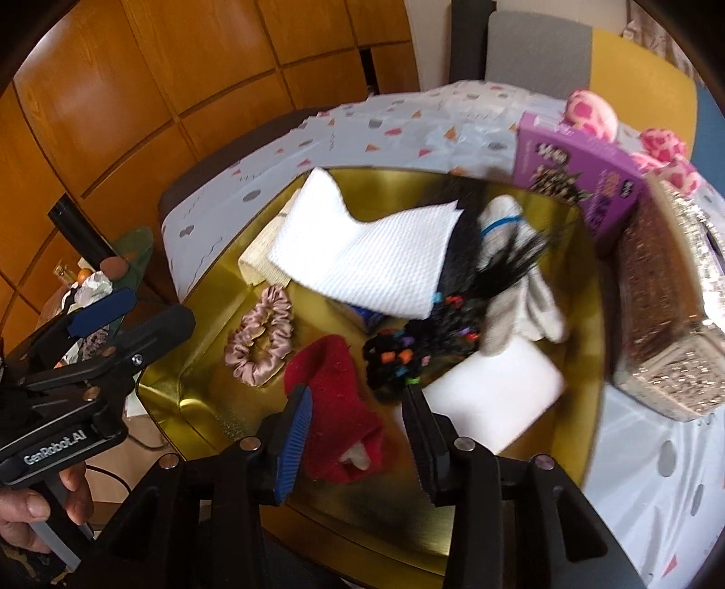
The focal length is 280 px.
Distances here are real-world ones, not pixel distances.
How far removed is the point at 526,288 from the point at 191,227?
0.457m

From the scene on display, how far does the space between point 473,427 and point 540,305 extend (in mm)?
87

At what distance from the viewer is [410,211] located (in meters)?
0.207

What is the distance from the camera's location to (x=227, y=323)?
23.7 centimetres

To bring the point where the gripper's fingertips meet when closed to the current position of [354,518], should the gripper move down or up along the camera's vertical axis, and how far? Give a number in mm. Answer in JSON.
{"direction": "down", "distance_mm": 83}

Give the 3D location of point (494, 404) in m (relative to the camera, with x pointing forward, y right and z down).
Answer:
(0.136, 0.077, 0.049)

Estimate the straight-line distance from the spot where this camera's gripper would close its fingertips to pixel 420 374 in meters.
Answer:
0.046

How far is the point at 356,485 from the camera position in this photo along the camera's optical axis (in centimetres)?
14.5

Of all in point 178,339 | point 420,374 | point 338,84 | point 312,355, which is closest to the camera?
point 178,339

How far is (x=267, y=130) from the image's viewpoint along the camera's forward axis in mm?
624

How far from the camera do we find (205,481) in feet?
0.206

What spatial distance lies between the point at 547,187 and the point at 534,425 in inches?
7.51

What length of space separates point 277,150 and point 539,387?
583 millimetres

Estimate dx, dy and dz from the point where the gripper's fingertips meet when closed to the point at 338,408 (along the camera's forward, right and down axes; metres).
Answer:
(0.015, -0.011, 0.013)

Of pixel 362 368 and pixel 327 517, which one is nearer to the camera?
pixel 327 517

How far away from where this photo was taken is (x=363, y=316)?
0.179 meters

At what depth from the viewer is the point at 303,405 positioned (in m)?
0.105

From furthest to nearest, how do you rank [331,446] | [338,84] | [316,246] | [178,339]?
[338,84] → [316,246] → [331,446] → [178,339]

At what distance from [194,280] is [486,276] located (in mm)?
310

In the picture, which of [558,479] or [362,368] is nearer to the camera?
[558,479]

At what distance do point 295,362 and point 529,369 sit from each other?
149 mm

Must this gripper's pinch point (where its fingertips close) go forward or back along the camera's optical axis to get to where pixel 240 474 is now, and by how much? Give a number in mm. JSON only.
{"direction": "back", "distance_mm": 67}

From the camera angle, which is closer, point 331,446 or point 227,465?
point 227,465

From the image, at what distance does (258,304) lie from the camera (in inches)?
8.12

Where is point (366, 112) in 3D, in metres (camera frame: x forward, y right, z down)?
(0.496, 0.022, -0.454)

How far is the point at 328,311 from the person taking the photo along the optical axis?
21.9 centimetres

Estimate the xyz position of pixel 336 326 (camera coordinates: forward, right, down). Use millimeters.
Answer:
(210, -15, 8)
